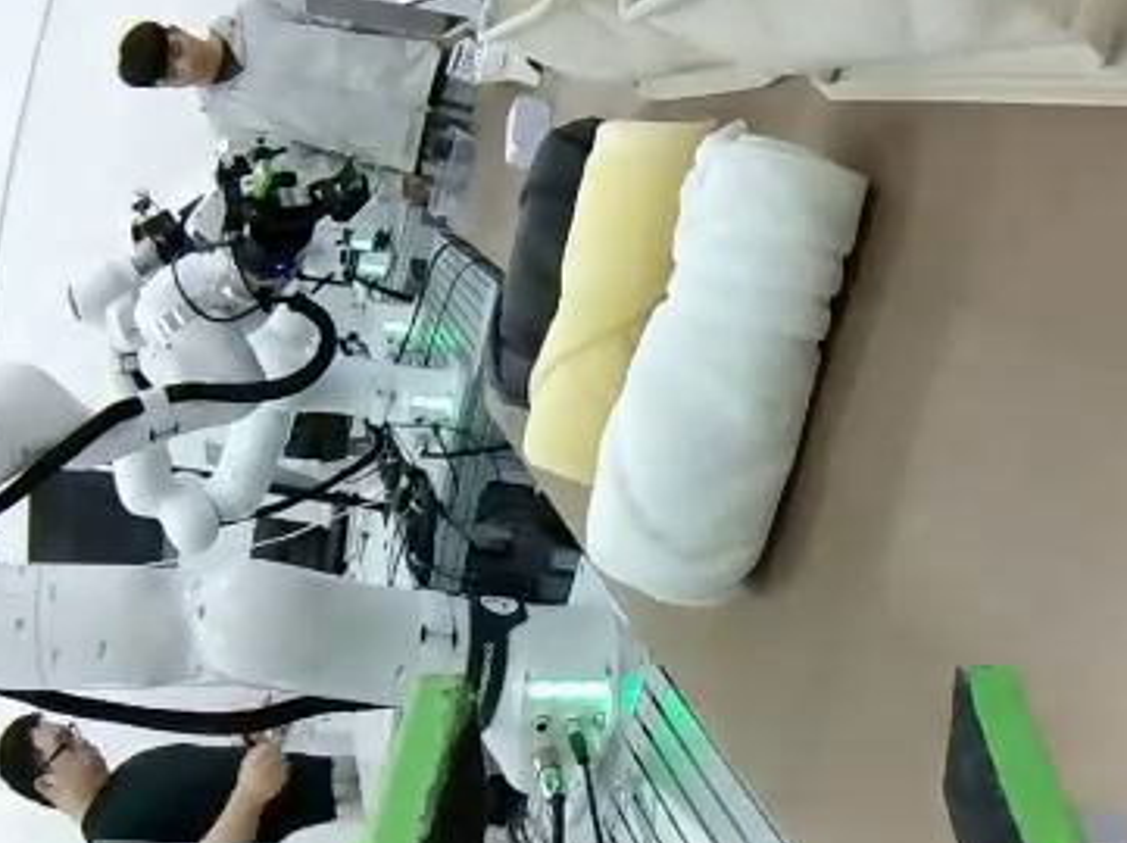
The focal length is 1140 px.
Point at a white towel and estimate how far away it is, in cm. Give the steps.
Pixel: (700, 448)
Edge pixels: (652, 594), (795, 148)
Span in the image = √((795 - 652)² + (594 - 148)²) = 468 px
Real span ≈ 20.3 cm
Distance from the camera = focal length × real span / span in the image = 1140 × 20.3 / 468 = 49.4 cm
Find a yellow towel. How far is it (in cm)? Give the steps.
Pixel: (629, 198)
Edge pixels: (558, 473), (655, 124)
Span in the image = √((655 - 558)² + (473 - 124)²) = 362 px
Real span ≈ 20.9 cm
Distance from the camera = focal length × real span / span in the image = 1140 × 20.9 / 362 = 65.8 cm
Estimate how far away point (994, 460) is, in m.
0.389
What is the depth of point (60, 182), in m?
3.411
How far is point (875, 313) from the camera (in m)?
0.481
